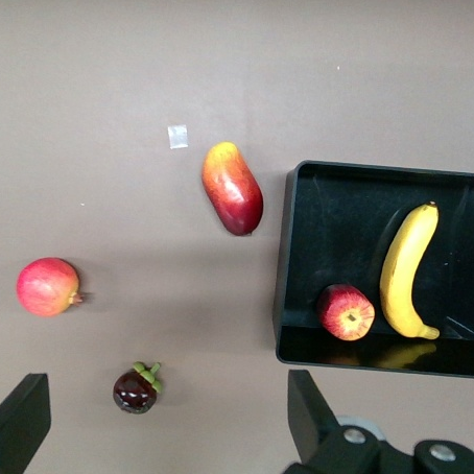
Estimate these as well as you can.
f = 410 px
Q1. How long is the oblong red-yellow fruit at [232, 188] from one end to the other (cm)?
A1. I'd put the oblong red-yellow fruit at [232, 188] at 11.6 cm.

Q2. I'm curious how wide the pomegranate at [48, 285] is. Use cm.
A2. Something like 7.9 cm.

Q3. I'm about to grab the oblong red-yellow fruit at [232, 188]. How wide is it (cm)?
A3. 6.2 cm or so.

Q4. The oblong red-yellow fruit at [232, 188] from the green cap at [147, 376], distance (cm)?
A4. Straight line: 28.6 cm.

